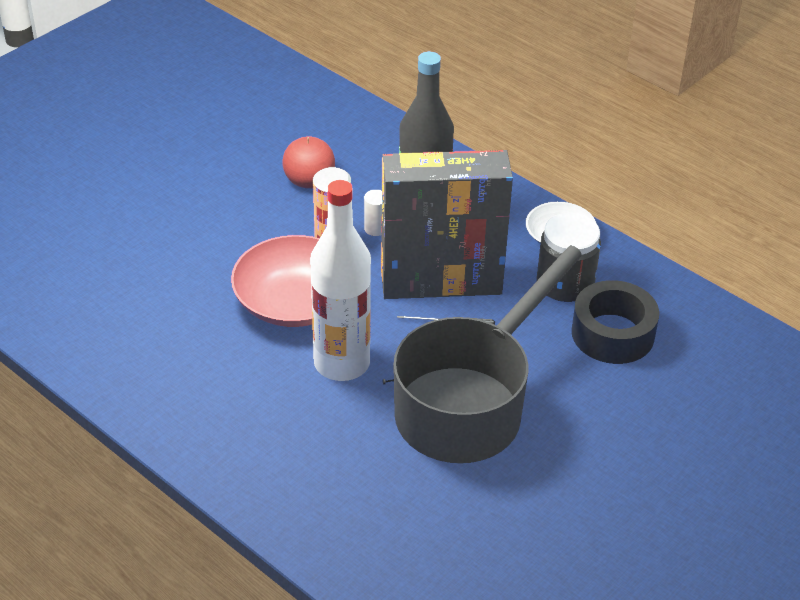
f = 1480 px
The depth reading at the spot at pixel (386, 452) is 1.89 metres.
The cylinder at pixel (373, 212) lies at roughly 2.15 metres from the camera.
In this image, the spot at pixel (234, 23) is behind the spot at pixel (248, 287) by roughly 0.50 metres.
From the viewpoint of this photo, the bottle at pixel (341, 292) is 1.86 metres away.
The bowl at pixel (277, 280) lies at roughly 2.11 metres from the camera.
